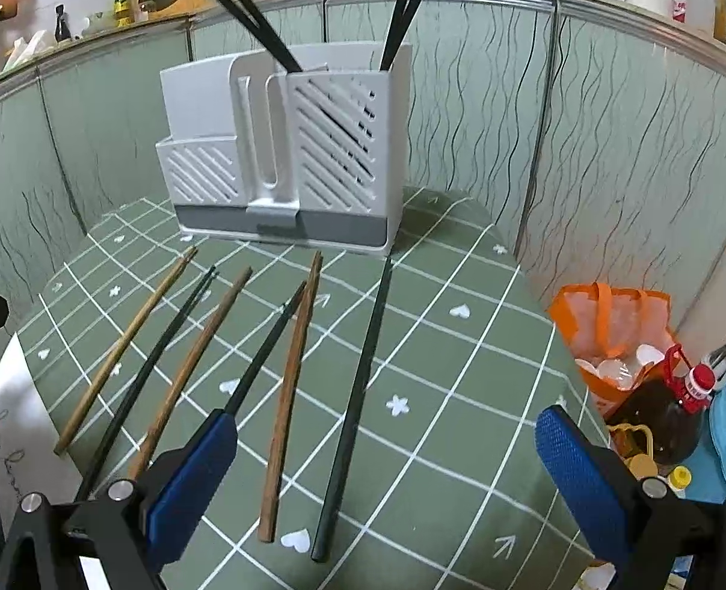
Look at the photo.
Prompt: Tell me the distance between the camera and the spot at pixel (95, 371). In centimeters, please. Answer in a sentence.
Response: That's 24.1 cm.

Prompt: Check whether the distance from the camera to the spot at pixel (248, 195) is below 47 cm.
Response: yes

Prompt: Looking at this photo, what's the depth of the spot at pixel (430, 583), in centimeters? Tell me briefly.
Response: 13.9 cm.

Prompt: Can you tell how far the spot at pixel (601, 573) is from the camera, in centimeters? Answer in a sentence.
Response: The camera is 40.3 cm from the spot at pixel (601, 573).

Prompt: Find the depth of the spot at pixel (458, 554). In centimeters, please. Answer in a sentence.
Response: It's roughly 14.9 cm from the lens.

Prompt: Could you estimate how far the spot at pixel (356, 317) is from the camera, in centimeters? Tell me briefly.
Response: About 27.8 cm from the camera.

